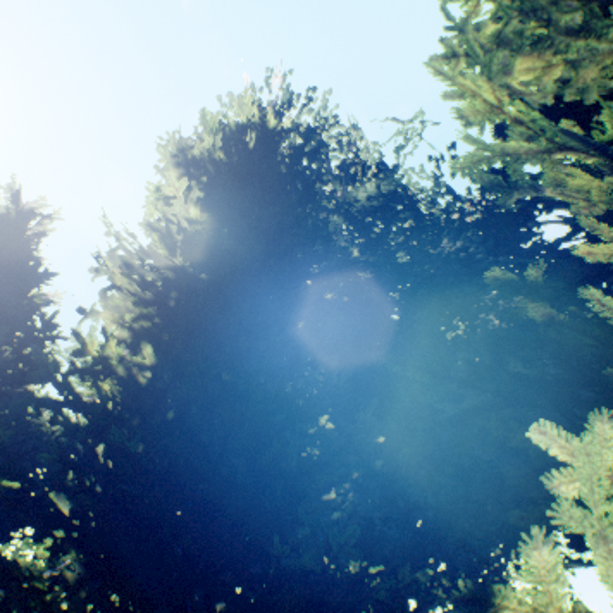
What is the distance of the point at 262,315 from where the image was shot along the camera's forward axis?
11.0 metres

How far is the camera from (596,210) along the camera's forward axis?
18.1 ft

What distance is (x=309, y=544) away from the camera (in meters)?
19.0

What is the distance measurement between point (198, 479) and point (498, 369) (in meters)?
4.15

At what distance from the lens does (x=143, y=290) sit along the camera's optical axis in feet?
31.5

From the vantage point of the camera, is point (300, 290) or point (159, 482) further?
point (300, 290)

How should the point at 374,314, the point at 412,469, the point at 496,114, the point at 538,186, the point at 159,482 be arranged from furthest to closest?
the point at 374,314 → the point at 412,469 → the point at 159,482 → the point at 538,186 → the point at 496,114

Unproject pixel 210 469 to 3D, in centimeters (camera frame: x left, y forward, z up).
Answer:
(137, 773, -224)

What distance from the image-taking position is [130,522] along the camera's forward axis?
779cm

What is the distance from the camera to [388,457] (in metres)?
18.6

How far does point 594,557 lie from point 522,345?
294cm

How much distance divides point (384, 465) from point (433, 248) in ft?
35.2

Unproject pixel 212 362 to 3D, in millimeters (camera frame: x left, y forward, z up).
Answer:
(1285, 7328, -733)

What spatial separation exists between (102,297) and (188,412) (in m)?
3.45

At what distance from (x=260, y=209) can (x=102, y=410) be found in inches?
229

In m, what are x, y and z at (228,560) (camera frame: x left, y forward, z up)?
(1.23, 8.49, -3.80)

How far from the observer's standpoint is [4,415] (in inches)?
1183

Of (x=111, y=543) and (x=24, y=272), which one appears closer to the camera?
(x=111, y=543)

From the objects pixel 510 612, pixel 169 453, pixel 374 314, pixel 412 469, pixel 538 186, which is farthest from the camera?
pixel 374 314

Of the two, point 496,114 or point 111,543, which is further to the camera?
point 111,543

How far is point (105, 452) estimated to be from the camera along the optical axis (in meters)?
8.52

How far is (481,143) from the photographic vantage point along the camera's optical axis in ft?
14.4

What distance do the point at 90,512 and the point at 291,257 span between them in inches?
215
